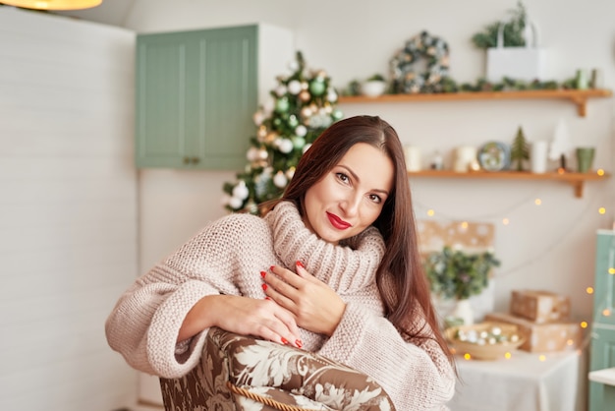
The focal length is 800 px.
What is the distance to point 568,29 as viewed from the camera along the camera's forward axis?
11.8 feet

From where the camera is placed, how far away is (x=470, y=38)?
3.80 metres

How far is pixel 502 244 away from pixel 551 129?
0.58 metres

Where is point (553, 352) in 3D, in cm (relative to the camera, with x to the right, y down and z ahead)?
(105, 63, 339)

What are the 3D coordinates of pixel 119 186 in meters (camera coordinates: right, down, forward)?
(-1.08, -0.11, 4.57)

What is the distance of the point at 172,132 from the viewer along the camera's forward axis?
4281mm

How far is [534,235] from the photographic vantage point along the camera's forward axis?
12.2 ft

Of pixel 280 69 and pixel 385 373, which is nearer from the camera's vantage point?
pixel 385 373

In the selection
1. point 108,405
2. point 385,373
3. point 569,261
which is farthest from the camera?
point 108,405

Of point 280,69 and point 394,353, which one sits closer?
point 394,353

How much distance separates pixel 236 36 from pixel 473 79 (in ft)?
3.91

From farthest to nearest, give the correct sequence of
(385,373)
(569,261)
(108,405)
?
1. (108,405)
2. (569,261)
3. (385,373)

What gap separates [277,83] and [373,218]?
2.03 m

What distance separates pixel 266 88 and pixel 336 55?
444 millimetres

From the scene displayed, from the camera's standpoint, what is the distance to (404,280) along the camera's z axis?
6.56ft

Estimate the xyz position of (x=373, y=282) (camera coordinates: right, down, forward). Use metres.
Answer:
(0.17, 0.20, 2.04)

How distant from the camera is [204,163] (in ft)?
13.8

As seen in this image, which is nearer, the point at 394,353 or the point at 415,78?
the point at 394,353

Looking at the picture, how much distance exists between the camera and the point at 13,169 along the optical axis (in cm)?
395

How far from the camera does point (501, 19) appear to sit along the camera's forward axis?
3.72 m

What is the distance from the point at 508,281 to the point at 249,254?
2.18 m

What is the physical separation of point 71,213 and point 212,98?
3.23 feet

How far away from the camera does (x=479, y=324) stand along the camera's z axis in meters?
3.47
